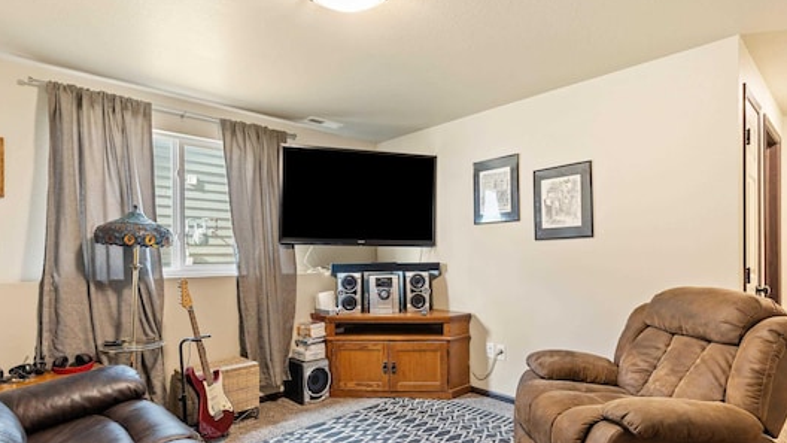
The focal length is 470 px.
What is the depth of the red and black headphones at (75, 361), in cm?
265.0
